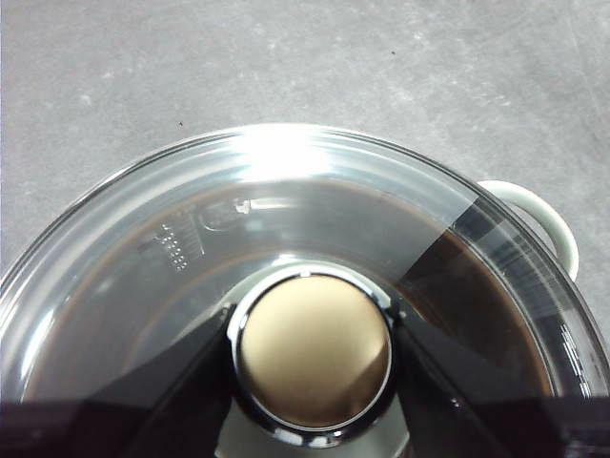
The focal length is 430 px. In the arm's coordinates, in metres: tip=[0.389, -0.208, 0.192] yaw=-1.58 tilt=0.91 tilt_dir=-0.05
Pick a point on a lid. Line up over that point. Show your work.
Lid: at (143, 258)
Going straight down, the gripper lands at: (312, 317)
Offset right in the image ~ -0.067 m
Offset up in the image ~ 0.036 m
Image right, in the arm's axes = (cos(yaw), sin(yaw)) = (cos(-1.58), sin(-1.58)) = (-0.009, -1.000)
Image up, in the arm's axes = (-sin(yaw), cos(yaw)) = (1.000, -0.009)
Move = offset right * image right + offset up * image up = -0.067 * (-0.009, -1.000) + 0.036 * (1.000, -0.009) = (0.037, 0.067) m
Goal = tip + move = (0.389, -0.208) + (0.037, 0.067) = (0.426, -0.141) m
Distance to move = sqrt(0.037**2 + 0.067**2) = 0.077 m
Lined up before the move (within 0.02 m)? 0.077 >= 0.02, so no
